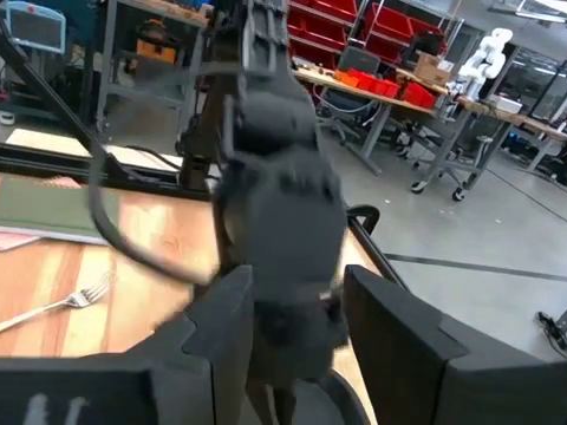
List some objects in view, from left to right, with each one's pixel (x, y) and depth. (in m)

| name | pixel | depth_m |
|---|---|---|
| red storage bin | [295, 24] | 4.138 |
| red storage bin | [313, 54] | 4.260 |
| red storage bin | [323, 32] | 4.210 |
| black office chair | [343, 108] | 4.015 |
| red storage bin | [389, 89] | 3.389 |
| red storage bin | [390, 23] | 4.378 |
| red storage bin | [390, 53] | 4.493 |
| red storage bin | [415, 93] | 3.447 |
| red storage bin | [418, 26] | 4.475 |
| black office chair | [425, 41] | 4.028 |
| cardboard box | [431, 69] | 3.594 |

